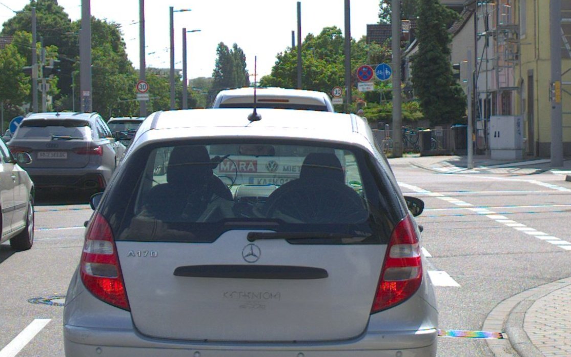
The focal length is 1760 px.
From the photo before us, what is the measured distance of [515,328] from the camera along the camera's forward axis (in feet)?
44.2

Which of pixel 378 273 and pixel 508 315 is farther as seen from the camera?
pixel 508 315

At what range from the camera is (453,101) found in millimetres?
77881

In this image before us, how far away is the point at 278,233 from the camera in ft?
28.2

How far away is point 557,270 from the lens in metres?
18.0

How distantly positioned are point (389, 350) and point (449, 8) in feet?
232

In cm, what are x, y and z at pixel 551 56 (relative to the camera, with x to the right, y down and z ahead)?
(865, -394, 5696)

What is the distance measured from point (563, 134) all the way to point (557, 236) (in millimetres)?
35405

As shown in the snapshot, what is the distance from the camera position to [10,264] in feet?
56.1

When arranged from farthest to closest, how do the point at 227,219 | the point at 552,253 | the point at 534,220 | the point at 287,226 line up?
the point at 534,220 > the point at 552,253 > the point at 287,226 > the point at 227,219

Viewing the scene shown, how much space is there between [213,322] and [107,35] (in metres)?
52.5

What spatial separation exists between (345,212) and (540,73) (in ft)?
175

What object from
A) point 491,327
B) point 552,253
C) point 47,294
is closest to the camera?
point 491,327

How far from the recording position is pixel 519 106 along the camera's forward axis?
65.7 metres

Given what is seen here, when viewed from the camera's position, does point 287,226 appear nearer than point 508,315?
Yes

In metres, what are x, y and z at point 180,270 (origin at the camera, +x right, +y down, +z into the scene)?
(-0.45, 0.39, 7.63)

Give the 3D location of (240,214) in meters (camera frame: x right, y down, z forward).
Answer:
(-0.22, 0.18, 8.63)

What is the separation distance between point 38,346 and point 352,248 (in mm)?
4593

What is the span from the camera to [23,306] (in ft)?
46.0

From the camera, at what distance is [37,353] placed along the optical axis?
1136 centimetres

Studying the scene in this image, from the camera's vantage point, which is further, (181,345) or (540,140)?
(540,140)

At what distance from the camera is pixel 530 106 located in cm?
6263

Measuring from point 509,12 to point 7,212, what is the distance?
178 feet
